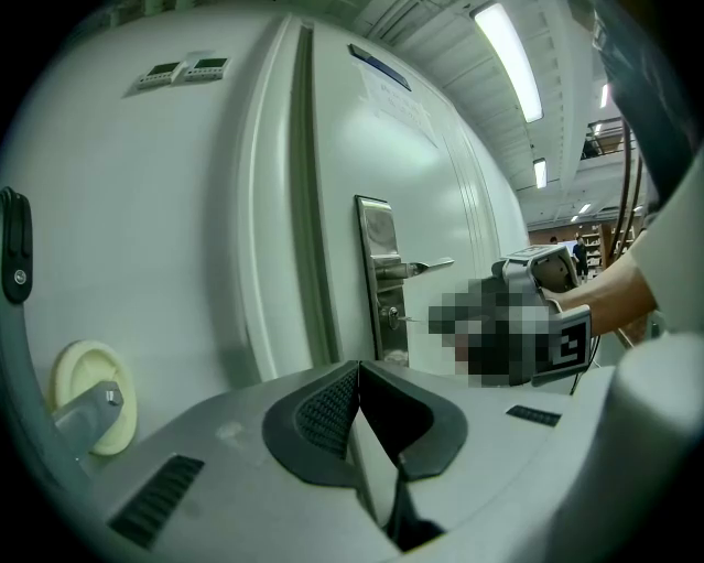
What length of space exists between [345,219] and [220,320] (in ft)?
0.682

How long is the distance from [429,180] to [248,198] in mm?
421

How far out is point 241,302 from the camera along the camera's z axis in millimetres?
172

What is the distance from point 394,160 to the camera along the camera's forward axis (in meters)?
0.302

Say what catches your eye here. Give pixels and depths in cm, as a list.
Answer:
- lock plate (379, 275): 24.6 cm
- key (407, 318): 28.0 cm

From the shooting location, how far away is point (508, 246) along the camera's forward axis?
0.804 meters

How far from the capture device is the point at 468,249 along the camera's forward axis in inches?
19.05

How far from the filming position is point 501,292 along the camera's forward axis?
5.98 inches

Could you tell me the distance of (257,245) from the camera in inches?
7.13

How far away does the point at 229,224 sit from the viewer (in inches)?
6.59

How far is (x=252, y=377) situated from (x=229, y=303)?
9.7 centimetres

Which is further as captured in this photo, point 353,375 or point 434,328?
point 434,328

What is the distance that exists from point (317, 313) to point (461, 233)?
0.497m

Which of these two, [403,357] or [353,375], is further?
[403,357]

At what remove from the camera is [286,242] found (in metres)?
0.200

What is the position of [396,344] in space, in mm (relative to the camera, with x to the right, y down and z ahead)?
(73, 105, 262)

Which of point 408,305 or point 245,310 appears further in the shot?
point 408,305

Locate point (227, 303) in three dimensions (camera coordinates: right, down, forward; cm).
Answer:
(-14.6, 2.6, 16.9)
